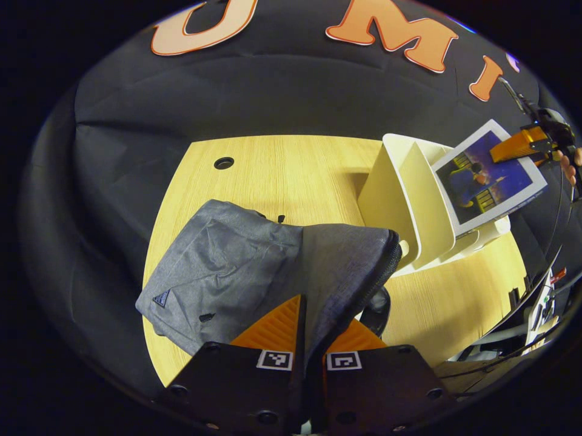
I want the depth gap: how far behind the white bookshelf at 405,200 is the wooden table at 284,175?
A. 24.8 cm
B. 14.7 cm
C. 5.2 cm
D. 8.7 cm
A.
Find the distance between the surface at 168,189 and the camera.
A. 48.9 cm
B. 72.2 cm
A.
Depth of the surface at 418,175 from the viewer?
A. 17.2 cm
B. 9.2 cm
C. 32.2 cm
C.
